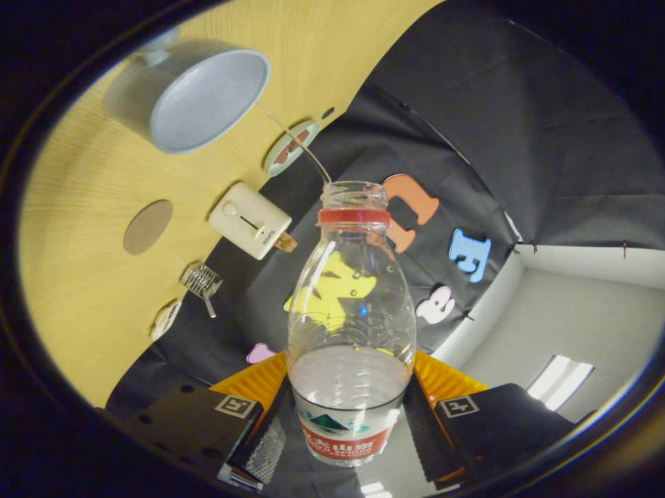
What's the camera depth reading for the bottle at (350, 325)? The bottle at (350, 325) is at a depth of 8.2 centimeters.
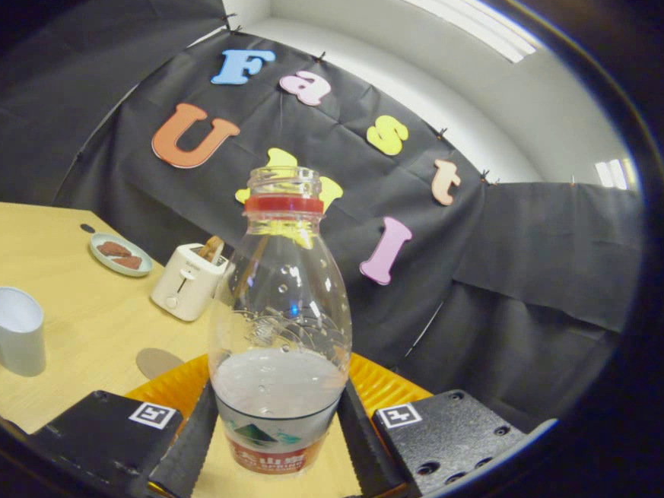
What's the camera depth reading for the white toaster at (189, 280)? The white toaster at (189, 280) is at a depth of 46.9 centimeters.
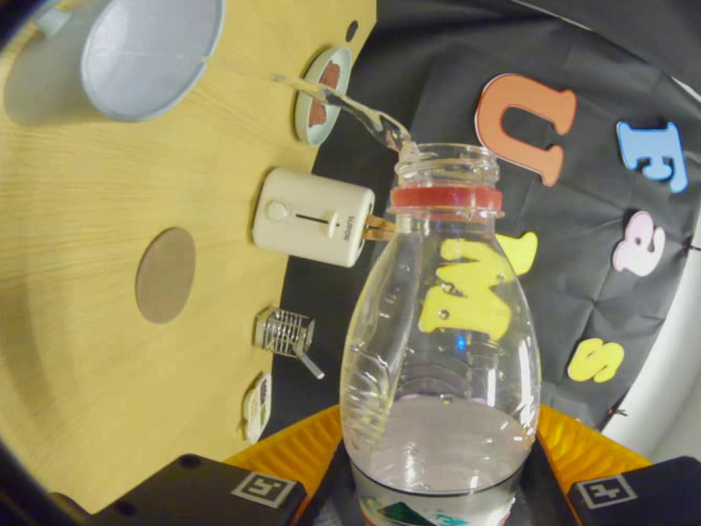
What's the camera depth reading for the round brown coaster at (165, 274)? The round brown coaster at (165, 274) is at a depth of 30.8 centimeters.
